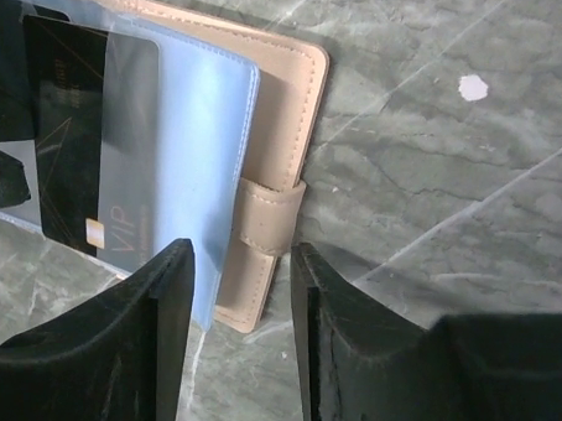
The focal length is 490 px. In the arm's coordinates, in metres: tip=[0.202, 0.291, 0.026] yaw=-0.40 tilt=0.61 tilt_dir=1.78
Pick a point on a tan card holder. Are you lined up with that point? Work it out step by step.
Tan card holder: pixel (293, 67)
Going straight down, the gripper lands at: (263, 231)
Gap right in the picture ≈ 0.009 m
Gap up in the picture ≈ 0.053 m
Picture right, in the arm's axes = (cos(yaw), sin(yaw)) = (cos(-0.40), sin(-0.40)) = (0.921, -0.389)
Picture up, in the arm's axes = (-sin(yaw), cos(yaw)) = (0.389, 0.921)
Move = gap right × picture right + gap up × picture up = 0.009 × (0.921, -0.389) + 0.053 × (0.389, 0.921) = (0.029, 0.045) m
Target = tip + move = (0.202, 0.291) + (0.029, 0.045) = (0.231, 0.336) m
Length of the move = √(0.029² + 0.045²) = 0.054 m
Lined up (within 0.02 m)? 0.054 ≥ 0.02, so no
